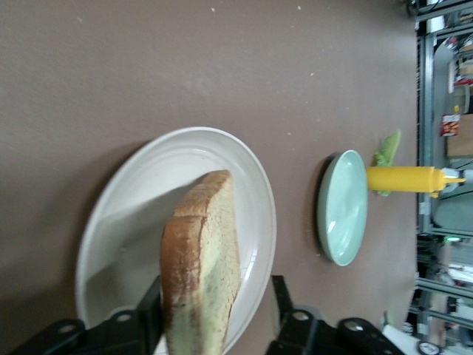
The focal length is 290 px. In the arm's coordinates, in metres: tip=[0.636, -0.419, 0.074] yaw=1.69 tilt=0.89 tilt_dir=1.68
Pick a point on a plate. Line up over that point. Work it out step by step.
Plate: pixel (119, 253)
Going straight down, the gripper lands at: (218, 288)
Offset right in the picture ≈ -0.025 m
Offset up in the picture ≈ 0.014 m
Picture right, in the arm's axes = (cos(yaw), sin(yaw)) = (cos(1.69), sin(1.69)) = (-0.119, 0.993)
Picture up, in the arm's axes = (-sin(yaw), cos(yaw)) = (-0.993, -0.119)
Move = offset right × picture right + offset up × picture up = -0.025 × (-0.119, 0.993) + 0.014 × (-0.993, -0.119) = (-0.011, -0.026) m
New position = tip + move = (0.636, -0.419) + (-0.011, -0.026) = (0.625, -0.445) m
Length of the move = √((-0.011)² + (-0.026)²) = 0.028 m
Lined up already (within 0.02 m)? 0.028 ≥ 0.02, so no
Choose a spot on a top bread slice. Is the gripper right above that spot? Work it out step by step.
Top bread slice: pixel (199, 262)
Going straight down, the gripper lands at: (218, 288)
Offset right in the picture ≈ -0.034 m
Offset up in the picture ≈ 0.031 m
Picture right, in the arm's axes = (cos(yaw), sin(yaw)) = (cos(1.69), sin(1.69)) = (-0.119, 0.993)
Picture up, in the arm's axes = (-sin(yaw), cos(yaw)) = (-0.993, -0.119)
Move = offset right × picture right + offset up × picture up = -0.034 × (-0.119, 0.993) + 0.031 × (-0.993, -0.119) = (-0.027, -0.037) m
New position = tip + move = (0.636, -0.419) + (-0.027, -0.037) = (0.609, -0.456) m
Length of the move = √((-0.027)² + (-0.037)²) = 0.046 m
Lined up (within 0.02 m)? 0.046 ≥ 0.02, so no
